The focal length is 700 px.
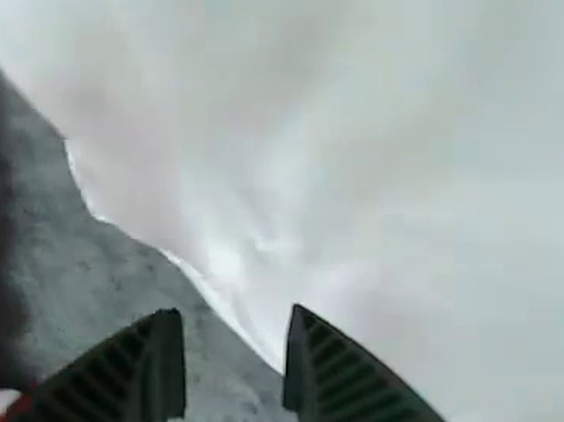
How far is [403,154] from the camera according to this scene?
148 millimetres

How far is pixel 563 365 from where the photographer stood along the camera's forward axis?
0.569ft

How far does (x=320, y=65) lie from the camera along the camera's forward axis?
139 millimetres

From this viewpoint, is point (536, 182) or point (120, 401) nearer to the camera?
point (120, 401)

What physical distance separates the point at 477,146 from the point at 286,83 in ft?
0.139

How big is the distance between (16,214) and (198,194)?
39 millimetres

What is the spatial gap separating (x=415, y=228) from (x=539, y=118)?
33 mm

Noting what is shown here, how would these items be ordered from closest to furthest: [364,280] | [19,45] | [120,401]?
[120,401], [19,45], [364,280]

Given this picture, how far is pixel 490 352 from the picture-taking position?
0.170 m

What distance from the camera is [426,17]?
0.138m

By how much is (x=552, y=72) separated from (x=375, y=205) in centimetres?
4.3

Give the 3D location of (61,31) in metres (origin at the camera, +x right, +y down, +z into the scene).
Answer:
(-0.042, -0.034, 0.130)

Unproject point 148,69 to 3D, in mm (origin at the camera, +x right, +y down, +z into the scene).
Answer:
(-26, -28, 135)

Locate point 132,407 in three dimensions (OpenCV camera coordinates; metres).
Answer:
(-0.023, 0.030, 0.105)

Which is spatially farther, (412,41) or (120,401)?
(412,41)

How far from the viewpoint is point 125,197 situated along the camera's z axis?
5.69 inches

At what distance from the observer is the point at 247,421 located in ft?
0.564

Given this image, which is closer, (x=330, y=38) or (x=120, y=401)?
(x=120, y=401)

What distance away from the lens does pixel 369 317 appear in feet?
0.533

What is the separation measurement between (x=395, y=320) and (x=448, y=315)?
0.012 metres

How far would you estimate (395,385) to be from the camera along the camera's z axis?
107mm

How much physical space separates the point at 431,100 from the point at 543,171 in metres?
0.030

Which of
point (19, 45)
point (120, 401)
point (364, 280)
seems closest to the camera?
point (120, 401)
